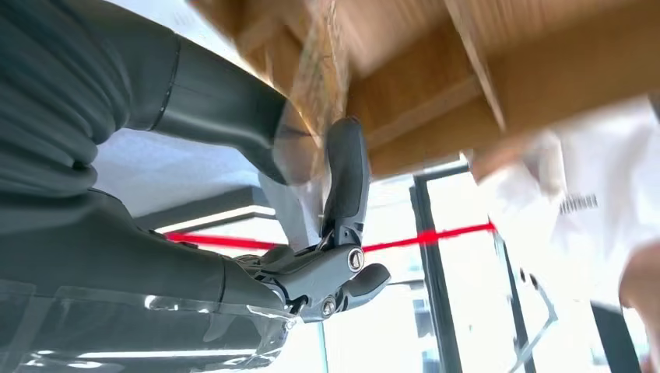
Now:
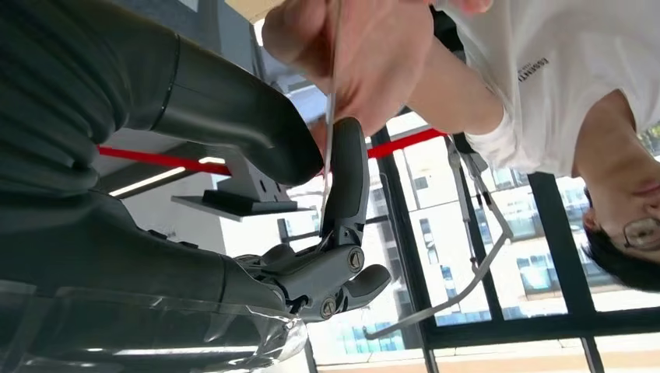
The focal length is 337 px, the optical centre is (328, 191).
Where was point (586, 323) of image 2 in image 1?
out of view
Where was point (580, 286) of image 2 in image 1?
out of view
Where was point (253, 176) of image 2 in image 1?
hidden
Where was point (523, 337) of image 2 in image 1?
out of view
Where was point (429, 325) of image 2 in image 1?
out of view
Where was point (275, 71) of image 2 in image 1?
hidden
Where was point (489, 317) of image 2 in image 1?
out of view
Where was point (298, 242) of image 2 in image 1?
hidden
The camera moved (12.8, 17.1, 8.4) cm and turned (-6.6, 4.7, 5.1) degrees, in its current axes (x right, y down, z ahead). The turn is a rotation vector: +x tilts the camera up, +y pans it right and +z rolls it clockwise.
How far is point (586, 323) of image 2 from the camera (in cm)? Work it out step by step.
Match in image 1: out of view, so can't triangulate
Estimated depth ≈ 257.6 cm
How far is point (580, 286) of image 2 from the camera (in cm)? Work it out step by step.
Match in image 1: out of view, so can't triangulate
Estimated depth ≈ 258.8 cm
